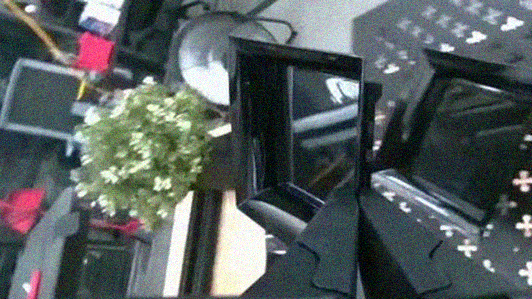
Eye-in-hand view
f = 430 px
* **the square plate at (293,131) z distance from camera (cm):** 14.0
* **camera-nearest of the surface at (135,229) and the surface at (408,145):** surface at (408,145)
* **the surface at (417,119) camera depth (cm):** 17.4
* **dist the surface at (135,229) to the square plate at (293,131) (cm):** 364.5
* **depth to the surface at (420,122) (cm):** 17.4
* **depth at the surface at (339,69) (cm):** 12.1
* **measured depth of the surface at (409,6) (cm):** 20.6
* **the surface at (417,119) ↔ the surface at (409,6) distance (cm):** 6.9
